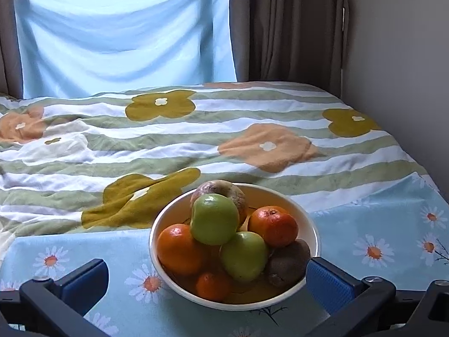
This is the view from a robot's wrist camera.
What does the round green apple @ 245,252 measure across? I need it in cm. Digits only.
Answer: 5.1
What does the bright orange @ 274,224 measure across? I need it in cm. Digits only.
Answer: 4.0
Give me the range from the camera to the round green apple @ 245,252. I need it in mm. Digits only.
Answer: 319
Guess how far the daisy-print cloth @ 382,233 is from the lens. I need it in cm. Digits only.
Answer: 39.6
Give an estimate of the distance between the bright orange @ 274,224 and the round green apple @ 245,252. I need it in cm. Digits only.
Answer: 4.2
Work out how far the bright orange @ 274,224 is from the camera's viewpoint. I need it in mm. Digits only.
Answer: 323
